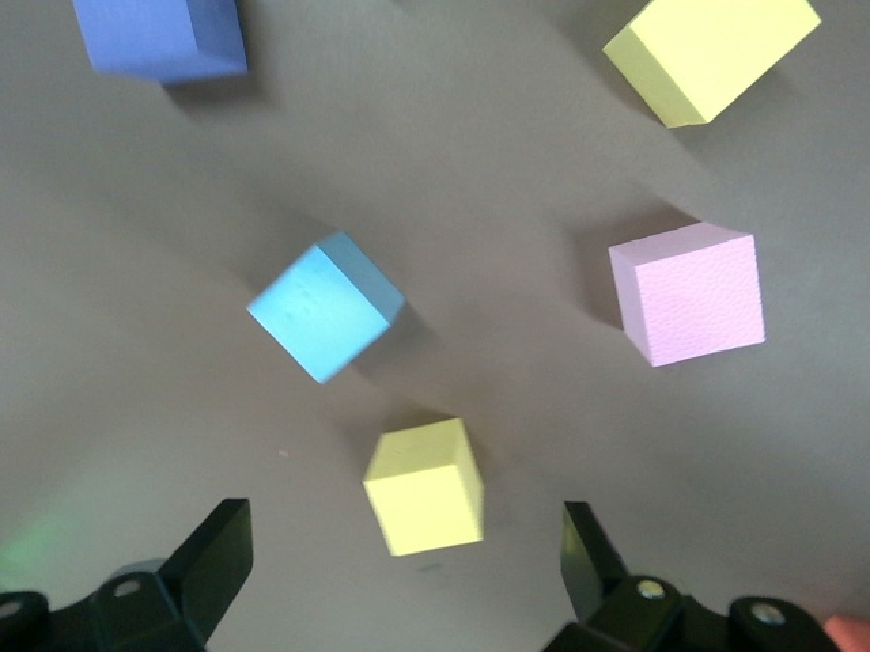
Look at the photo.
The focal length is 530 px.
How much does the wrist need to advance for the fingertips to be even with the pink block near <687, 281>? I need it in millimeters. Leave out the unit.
120
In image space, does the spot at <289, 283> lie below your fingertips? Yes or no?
No
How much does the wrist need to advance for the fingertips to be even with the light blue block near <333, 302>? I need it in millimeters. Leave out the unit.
144
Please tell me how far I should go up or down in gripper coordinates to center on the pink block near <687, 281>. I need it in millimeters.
78 up
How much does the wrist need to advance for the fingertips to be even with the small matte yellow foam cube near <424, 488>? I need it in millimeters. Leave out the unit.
163
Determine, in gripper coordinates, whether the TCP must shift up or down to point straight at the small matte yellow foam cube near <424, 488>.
down
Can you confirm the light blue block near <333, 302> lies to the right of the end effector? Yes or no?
No
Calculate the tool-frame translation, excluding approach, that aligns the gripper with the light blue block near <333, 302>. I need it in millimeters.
50 to the left / 67 up
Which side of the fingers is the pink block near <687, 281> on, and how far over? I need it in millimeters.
141 to the right
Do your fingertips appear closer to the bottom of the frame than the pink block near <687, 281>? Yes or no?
Yes
